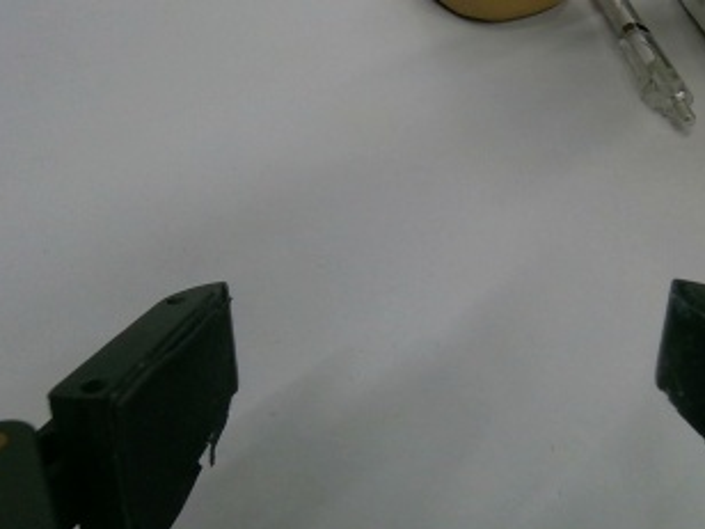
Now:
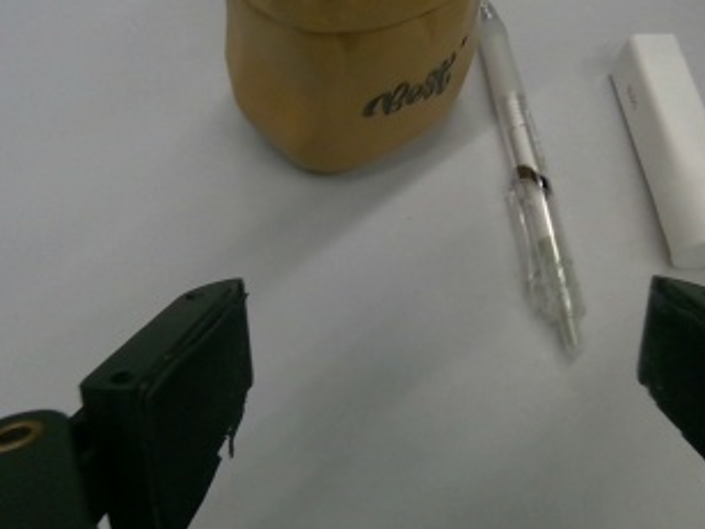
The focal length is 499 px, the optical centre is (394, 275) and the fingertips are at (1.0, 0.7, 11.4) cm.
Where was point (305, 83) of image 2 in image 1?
out of view
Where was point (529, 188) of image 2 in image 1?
[633, 34]
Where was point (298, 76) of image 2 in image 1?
out of view
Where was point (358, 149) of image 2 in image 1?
out of view
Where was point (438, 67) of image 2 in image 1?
out of view
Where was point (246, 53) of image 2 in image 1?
out of view
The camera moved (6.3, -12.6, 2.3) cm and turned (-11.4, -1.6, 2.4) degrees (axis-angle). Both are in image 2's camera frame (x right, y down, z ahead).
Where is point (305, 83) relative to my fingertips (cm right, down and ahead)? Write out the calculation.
Same point in image 1: out of view, so can't triangulate
Estimated depth ≈ 13.8 cm
Right of the camera = (x − centre x) × depth ÷ focal length = (305 − 394) × 13.8 ÷ 499 = -2.5 cm
Down from the camera = (y − centre y) × depth ÷ focal length = (83 − 275) × 13.8 ÷ 499 = -5.3 cm
From the fingertips = (right, down, depth) − fingertips = (-2.5, -5.3, 13.8) − (1.0, 0.7, 11.4) = (-3.5, -6.0, 2.4) cm
If I closed now, would that point be between the fingertips? no
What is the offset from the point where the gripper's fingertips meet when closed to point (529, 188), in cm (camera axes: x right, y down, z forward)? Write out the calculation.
Same point in image 1: (633, 34)
Lens distortion: small
With the camera's turn undone = (633, 34) rotated by (11.4, 1.6, -2.4) degrees = (670, -121)
Disparity in y = -121 − 188 = -309 px
Pixels from centre = -121 − 275 = -396 px
Depth = (focal length × move down − pixels from centre × move ahead) ÷ disparity = (499 × (-12.6) − (-396) × 2.3) ÷ (-309) = (-6287.4 − (-910.8)) ÷ (-309) = -5376.6 ÷ (-309) = 17.4 cm
Right of the camera = (x − centre x) × depth ÷ focal length = (529 − 394) × 17.4 ÷ 499 = 4.7 cm
Down from the camera = (y − centre y) × depth ÷ focal length = (188 − 275) × 17.4 ÷ 499 = -3.0 cm
From the fingertips = (right, down, depth) − fingertips = (4.7, -3.0, 17.4) − (1.0, 0.7, 11.4) = (3.7, -3.7, 6.0) cm
If I closed now, would that point be between the fingertips? no
